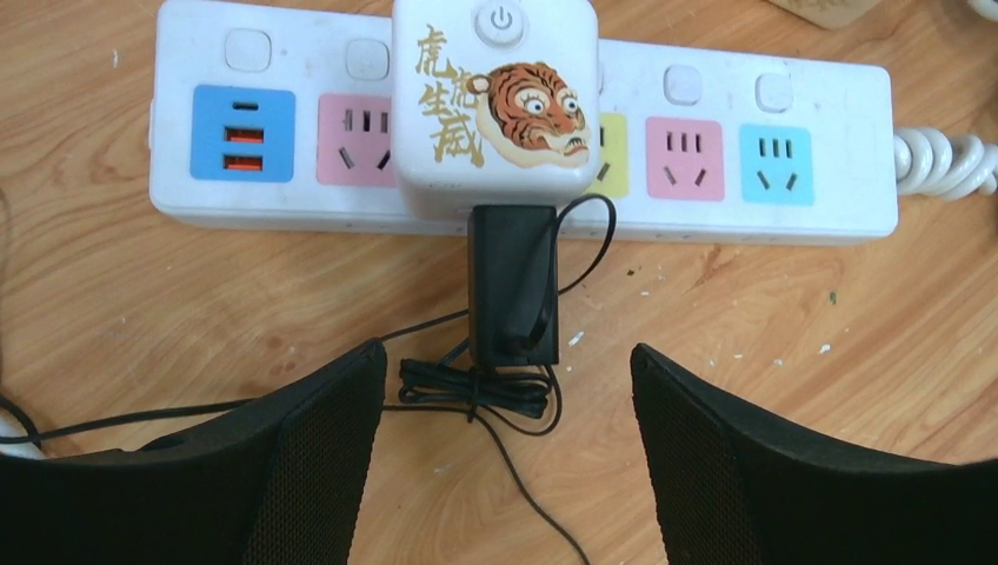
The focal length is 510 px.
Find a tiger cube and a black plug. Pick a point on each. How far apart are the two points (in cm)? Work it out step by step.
Tiger cube: pixel (493, 70), depth: about 13.2 cm
Black plug: pixel (511, 230), depth: about 15.1 cm
Gap in the image plane: about 4.0 cm
Depth gap = 15.1 - 13.2 = 1.9 cm
Straight-line distance = sqrt(gap in the image plane^2 + depth gap^2) = sqrt(4.0^2 + 1.9^2) = 4.4 cm
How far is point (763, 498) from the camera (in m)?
0.072
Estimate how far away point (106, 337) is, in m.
0.193
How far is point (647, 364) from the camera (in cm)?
13.0
